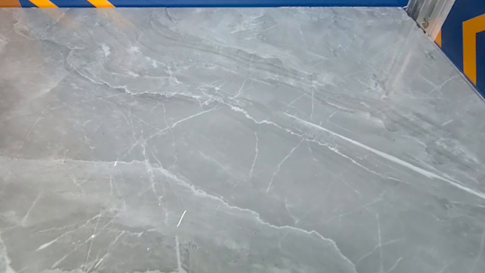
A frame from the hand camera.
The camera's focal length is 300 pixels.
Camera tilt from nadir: 43°
